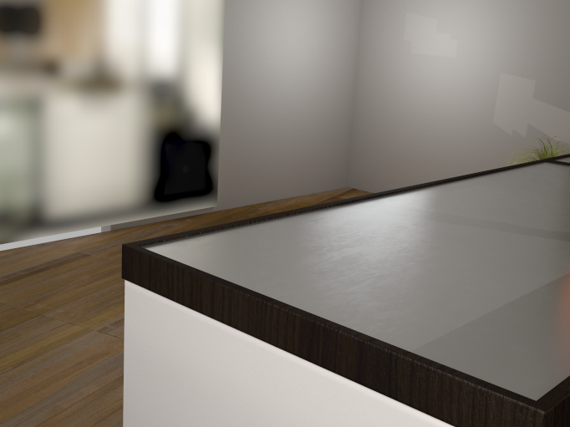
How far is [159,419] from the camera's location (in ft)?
3.65

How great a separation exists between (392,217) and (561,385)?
2.21 ft

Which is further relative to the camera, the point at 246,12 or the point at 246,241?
the point at 246,12

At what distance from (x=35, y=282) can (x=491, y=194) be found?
10.4 feet

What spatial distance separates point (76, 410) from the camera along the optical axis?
286 cm

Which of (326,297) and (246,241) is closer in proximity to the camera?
(326,297)

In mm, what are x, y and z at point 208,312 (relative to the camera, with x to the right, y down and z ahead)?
(-101, 131, 995)

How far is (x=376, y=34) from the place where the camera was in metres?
6.69

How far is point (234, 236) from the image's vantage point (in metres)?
1.20

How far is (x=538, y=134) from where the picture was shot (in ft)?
18.9

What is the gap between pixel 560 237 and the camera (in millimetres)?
1308

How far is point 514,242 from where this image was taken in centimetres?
126

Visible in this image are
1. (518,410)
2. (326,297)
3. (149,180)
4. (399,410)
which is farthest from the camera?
(149,180)

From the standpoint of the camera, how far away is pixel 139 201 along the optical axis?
5.35m

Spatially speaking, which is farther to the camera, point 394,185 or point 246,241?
point 394,185

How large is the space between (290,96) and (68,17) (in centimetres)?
218

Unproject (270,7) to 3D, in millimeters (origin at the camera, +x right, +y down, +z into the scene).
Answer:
(-117, -1654, 5920)

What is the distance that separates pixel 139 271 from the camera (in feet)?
3.58

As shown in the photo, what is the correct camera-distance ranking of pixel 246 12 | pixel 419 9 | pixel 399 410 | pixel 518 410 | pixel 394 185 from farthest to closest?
pixel 394 185 > pixel 419 9 > pixel 246 12 > pixel 399 410 > pixel 518 410

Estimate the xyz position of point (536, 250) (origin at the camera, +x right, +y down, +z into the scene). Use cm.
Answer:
(42, 6, 122)

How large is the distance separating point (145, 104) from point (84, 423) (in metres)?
2.89

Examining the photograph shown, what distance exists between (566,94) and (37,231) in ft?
13.0

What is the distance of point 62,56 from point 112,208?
1.10 m
